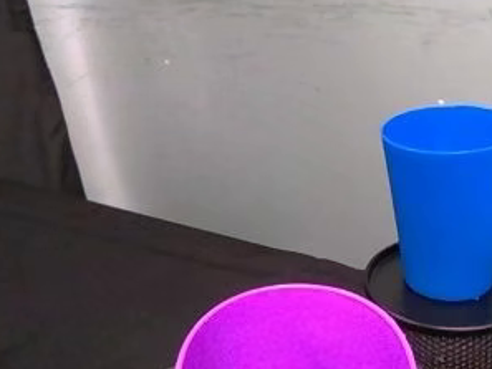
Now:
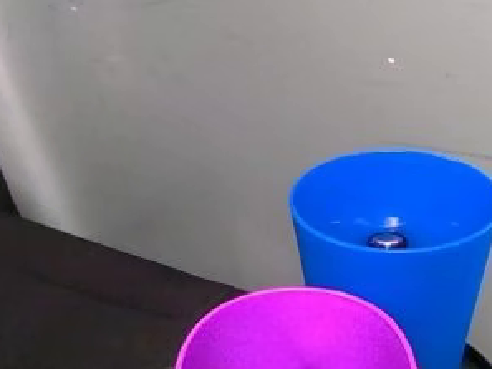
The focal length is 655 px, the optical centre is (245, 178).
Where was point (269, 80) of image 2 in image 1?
[334, 121]
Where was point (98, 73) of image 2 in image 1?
[182, 118]
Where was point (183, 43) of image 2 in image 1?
[260, 91]
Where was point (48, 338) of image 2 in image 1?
[169, 288]
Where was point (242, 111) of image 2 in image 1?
[309, 149]
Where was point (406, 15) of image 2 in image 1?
[454, 64]
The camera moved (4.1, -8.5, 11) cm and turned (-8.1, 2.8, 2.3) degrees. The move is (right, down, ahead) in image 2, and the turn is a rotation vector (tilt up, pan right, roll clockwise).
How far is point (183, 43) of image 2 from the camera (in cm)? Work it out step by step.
Same point in image 1: (260, 91)
Lens distortion: small
With the camera's turn undone = (260, 91) rotated by (8.1, -2.8, -2.3) degrees = (222, -6)
Shift in y = -6 - 43 = -49 px
Pixels from centre = -6 - 178 = -184 px
Depth = (focal length * move down - pixels from centre * move ahead) / shift = (655 * (-8.5) - (-184) * 11) / (-49) = (-5567.5 - (-2024)) / (-49) = -3543.5 / (-49) = 72.3 cm
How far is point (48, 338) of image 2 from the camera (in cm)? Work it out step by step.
Same point in image 1: (169, 288)
Lens distortion: small
With the camera's turn undone = (169, 288) rotated by (8.1, -2.8, -2.3) degrees = (140, 198)
Shift in y = 198 - 338 = -140 px
Pixels from centre = 198 - 178 = 20 px
Depth = (focal length * move down - pixels from centre * move ahead) / shift = (655 * (-8.5) - 20 * 11) / (-140) = (-5567.5 - 220) / (-140) = -5787.5 / (-140) = 41.3 cm
